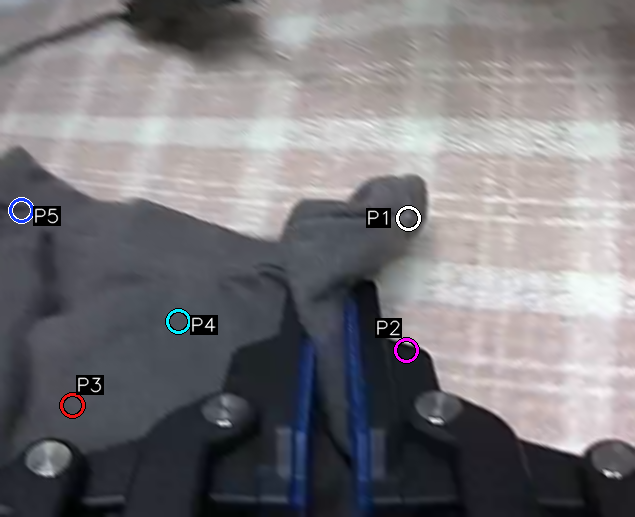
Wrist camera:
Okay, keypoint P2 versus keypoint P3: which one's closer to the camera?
keypoint P2
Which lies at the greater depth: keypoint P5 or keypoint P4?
keypoint P5
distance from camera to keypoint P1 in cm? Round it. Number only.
13
